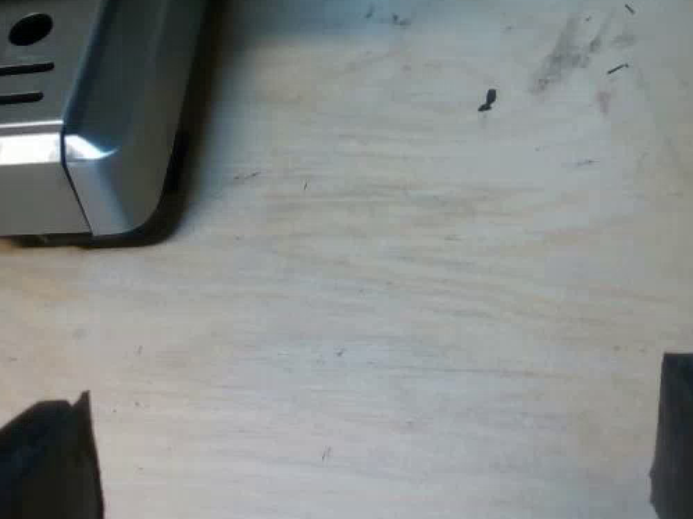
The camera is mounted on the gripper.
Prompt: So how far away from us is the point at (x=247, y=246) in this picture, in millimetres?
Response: Approx. 344 mm.

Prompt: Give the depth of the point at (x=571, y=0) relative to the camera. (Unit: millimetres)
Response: Approx. 390 mm.

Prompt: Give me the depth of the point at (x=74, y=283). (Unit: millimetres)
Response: Approx. 350 mm.

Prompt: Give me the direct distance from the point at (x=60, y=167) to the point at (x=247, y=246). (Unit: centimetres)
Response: Approx. 7.7 cm.

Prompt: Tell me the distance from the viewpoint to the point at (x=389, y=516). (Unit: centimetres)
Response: Approx. 27.1 cm.

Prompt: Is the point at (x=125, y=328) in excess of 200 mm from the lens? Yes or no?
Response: Yes.

